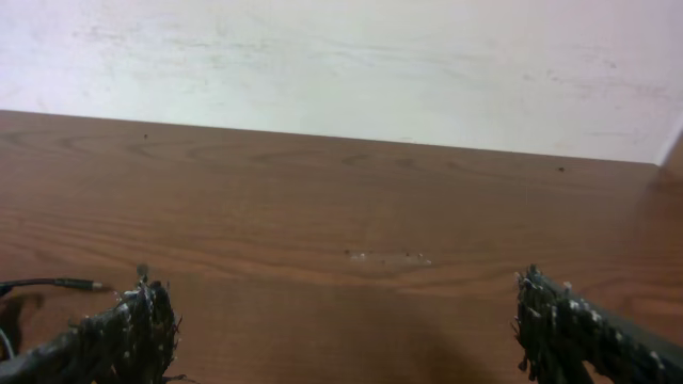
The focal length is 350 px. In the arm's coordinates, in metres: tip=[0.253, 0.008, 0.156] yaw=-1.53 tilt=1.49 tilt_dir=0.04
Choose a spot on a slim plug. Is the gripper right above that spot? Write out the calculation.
Slim plug: at (63, 284)
Where the gripper would land: below the picture
Error right in the picture ~ -0.234 m
Error up in the picture ~ 0.154 m
Picture right, in the arm's axes = (cos(yaw), sin(yaw)) = (cos(-1.53), sin(-1.53)) = (0.041, -0.999)
Picture up, in the arm's axes = (-sin(yaw), cos(yaw)) = (0.999, 0.041)
Move = error right * picture right + error up * picture up = -0.234 * (0.041, -0.999) + 0.154 * (0.999, 0.041) = (0.144, 0.240) m
New position = tip + move = (0.253, 0.008) + (0.144, 0.240) = (0.397, 0.248) m
Length of the move = sqrt(0.144**2 + 0.240**2) = 0.280 m
Lined up (within 0.02 m)? 0.280 >= 0.02, so no
